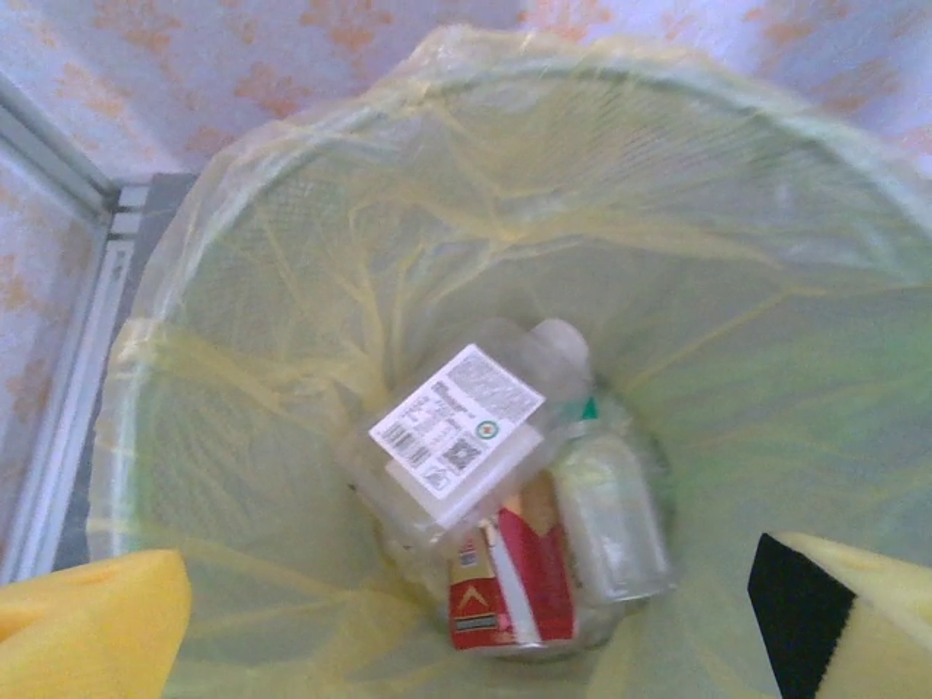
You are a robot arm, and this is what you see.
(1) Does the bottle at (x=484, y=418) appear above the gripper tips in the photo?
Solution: Yes.
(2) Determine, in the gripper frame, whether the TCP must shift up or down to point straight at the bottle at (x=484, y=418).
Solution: It's down in the gripper's frame.
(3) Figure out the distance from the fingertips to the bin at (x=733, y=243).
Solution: I'd put it at 18.5 cm.
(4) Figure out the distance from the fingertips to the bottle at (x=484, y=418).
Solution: I'd put it at 23.0 cm.
